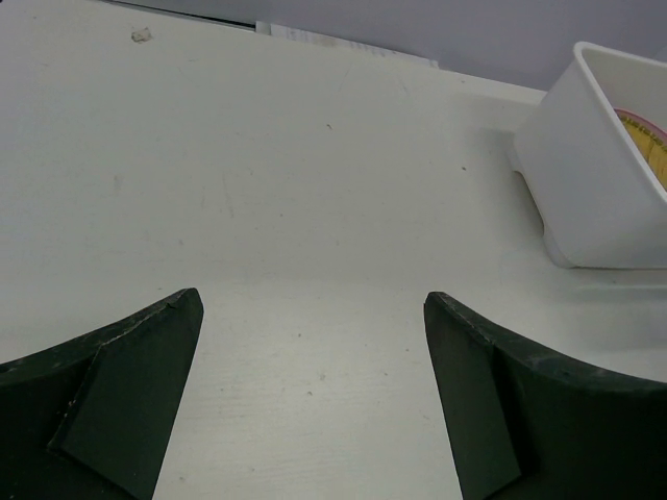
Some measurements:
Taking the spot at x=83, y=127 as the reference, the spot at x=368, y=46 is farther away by 0.236 metres.
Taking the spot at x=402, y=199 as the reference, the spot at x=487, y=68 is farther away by 0.235 metres.
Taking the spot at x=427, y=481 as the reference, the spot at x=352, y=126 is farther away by 0.189 metres.
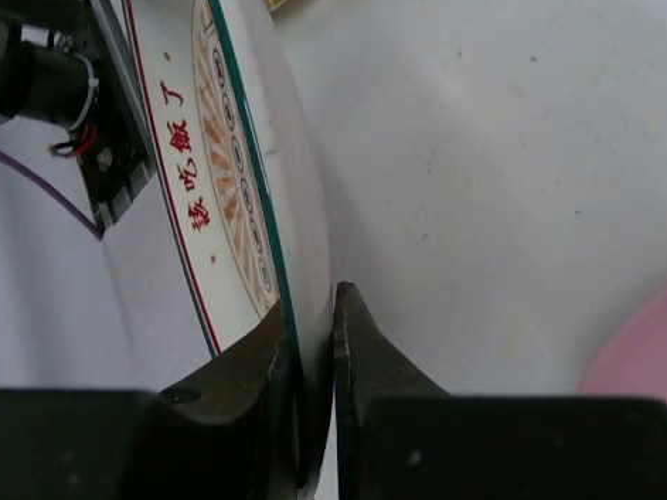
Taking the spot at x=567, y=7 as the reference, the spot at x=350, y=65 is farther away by 0.075 metres.
